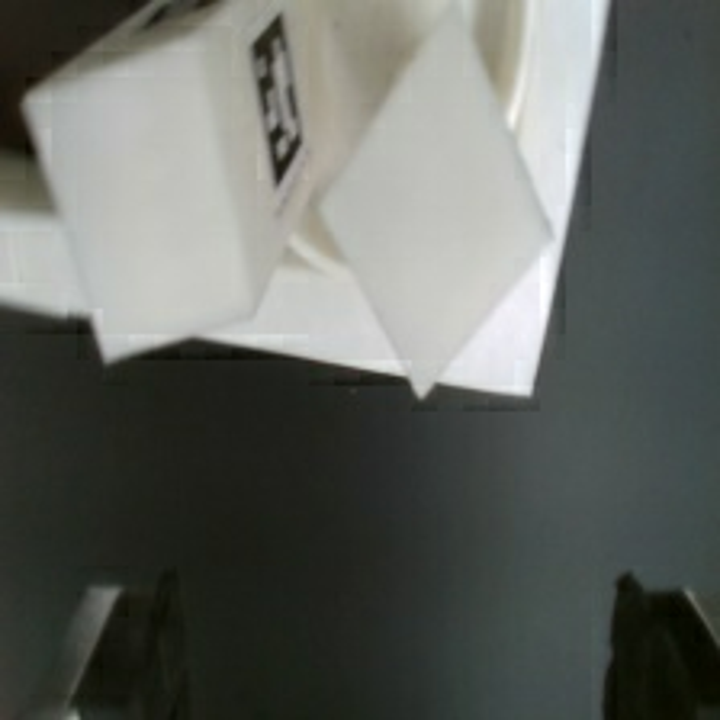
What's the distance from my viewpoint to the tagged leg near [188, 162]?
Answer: About 10.3 centimeters.
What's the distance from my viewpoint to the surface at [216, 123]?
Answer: About 10.2 centimeters.
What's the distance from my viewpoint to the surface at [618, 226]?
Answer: About 20.6 centimeters.
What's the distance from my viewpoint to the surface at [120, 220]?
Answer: About 10.6 centimeters.
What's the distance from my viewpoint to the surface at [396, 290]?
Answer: About 11.1 centimeters.
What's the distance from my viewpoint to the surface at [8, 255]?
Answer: About 17.5 centimeters.
